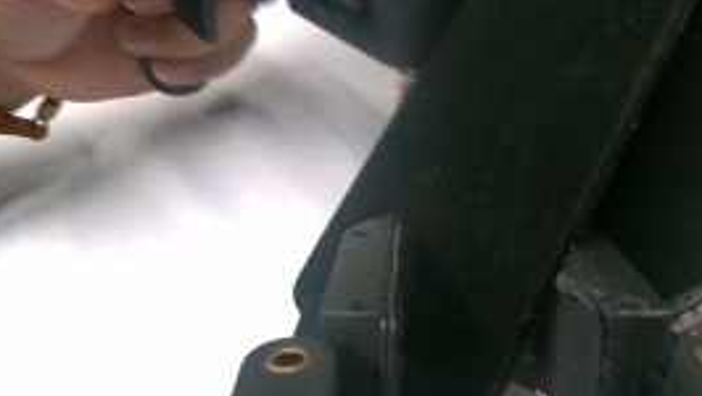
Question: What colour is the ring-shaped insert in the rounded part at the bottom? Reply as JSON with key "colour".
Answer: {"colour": "brass"}

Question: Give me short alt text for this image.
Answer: Close-up of dark mechanical parts with a person's hand at the upper left against a blurry pale background.

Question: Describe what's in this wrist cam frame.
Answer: Dark gripper-like parts fill the right side and bottom of the frame, in front of a blurry white and grey background. A hand comes in at the top left, holding or touching something dark.

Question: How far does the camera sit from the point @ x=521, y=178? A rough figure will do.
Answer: 8 centimeters or so.

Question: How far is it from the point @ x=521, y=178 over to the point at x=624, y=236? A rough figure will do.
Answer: 2 centimeters

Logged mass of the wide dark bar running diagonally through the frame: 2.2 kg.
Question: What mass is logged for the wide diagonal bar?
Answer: The logged mass of the diagonal bar is 2.2 kg.

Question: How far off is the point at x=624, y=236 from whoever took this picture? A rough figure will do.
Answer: Roughly 9 centimeters from the viewpoint.

